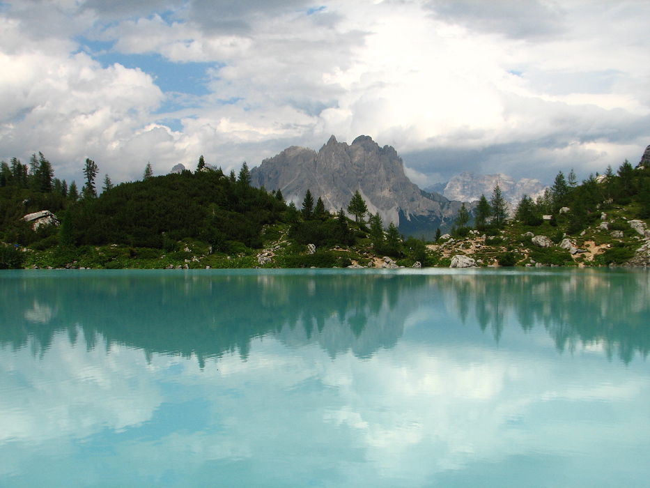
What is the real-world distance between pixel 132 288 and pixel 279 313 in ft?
73.3

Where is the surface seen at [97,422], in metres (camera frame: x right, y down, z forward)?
(-4.98, 3.90, 9.54)

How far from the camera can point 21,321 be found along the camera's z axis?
2219cm

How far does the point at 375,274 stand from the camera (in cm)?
6662

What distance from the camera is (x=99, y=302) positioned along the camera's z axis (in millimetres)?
29688

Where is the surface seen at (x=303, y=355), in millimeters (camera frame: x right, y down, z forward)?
(-750, 3860, 15125)

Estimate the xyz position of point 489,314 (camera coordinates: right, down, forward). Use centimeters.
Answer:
(903, 388, 2392)

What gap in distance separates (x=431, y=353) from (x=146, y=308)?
61.7 feet

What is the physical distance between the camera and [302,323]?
69.7 ft

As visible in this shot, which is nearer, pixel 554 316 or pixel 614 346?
pixel 614 346

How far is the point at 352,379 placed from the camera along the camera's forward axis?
12359mm

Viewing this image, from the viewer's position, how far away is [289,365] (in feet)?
45.3

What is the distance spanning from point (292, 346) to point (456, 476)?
9784mm

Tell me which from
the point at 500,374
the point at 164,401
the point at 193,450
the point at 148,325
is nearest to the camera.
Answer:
the point at 193,450

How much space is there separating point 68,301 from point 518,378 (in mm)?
29752

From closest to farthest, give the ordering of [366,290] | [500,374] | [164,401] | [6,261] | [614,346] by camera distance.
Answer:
[164,401] < [500,374] < [614,346] < [366,290] < [6,261]

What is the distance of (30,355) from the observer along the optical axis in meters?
15.3

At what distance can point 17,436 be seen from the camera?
889 centimetres

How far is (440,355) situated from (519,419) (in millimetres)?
5423

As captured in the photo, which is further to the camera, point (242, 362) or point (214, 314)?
point (214, 314)

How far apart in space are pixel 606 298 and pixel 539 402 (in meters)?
25.8

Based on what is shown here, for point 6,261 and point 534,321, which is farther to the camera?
point 6,261

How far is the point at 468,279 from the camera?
53.8 m
